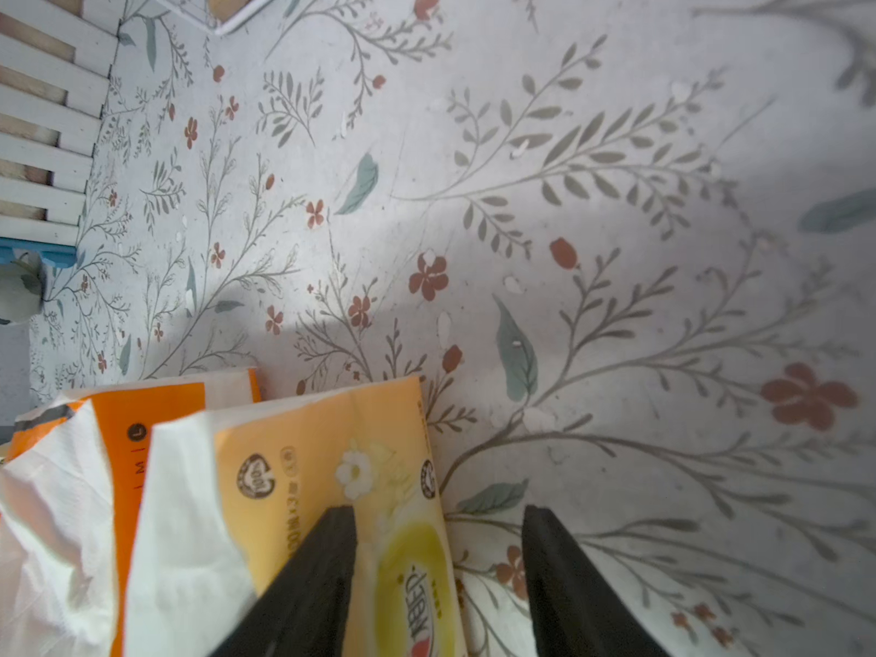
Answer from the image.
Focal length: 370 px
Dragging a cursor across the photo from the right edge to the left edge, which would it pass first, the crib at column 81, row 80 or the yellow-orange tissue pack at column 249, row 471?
The yellow-orange tissue pack.
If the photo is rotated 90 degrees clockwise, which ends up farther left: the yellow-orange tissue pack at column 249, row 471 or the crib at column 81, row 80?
The yellow-orange tissue pack.
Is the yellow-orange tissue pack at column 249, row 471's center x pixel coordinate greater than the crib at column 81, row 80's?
Yes.
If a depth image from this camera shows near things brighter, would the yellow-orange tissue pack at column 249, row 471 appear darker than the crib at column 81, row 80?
No.
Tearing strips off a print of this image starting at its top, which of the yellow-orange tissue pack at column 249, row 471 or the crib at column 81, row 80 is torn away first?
The crib.
